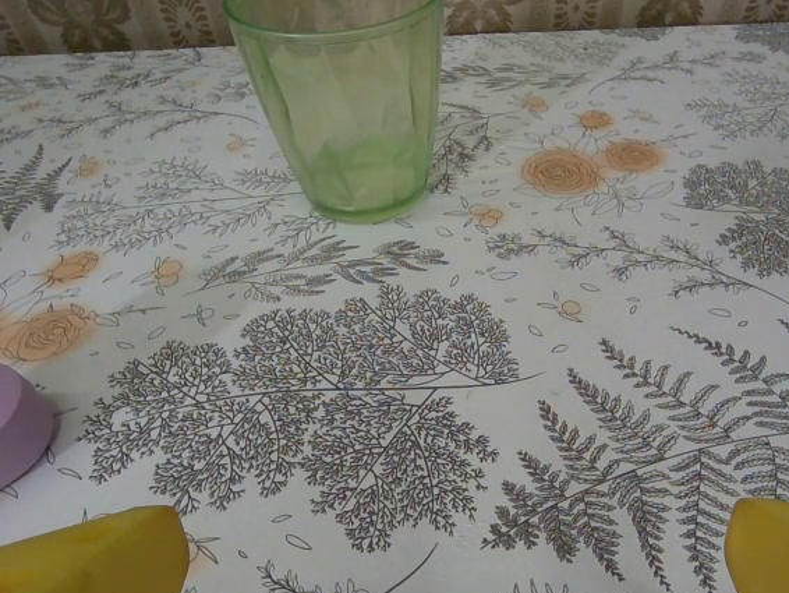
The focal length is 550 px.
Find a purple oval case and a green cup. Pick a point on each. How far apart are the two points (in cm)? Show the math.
Purple oval case: at (25, 415), depth ≈ 17.2 cm
Green cup: at (342, 62), depth ≈ 18.9 cm
Gap in the image plane ≈ 15.5 cm
Depth gap = 18.9 − 17.2 = 1.7 cm
Total distance = √(gap in the image plane² + depth gap²) = √(15.5² + 1.7²) = 15.6 cm
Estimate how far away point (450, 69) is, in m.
0.356
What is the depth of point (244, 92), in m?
0.343
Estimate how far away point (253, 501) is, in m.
0.171
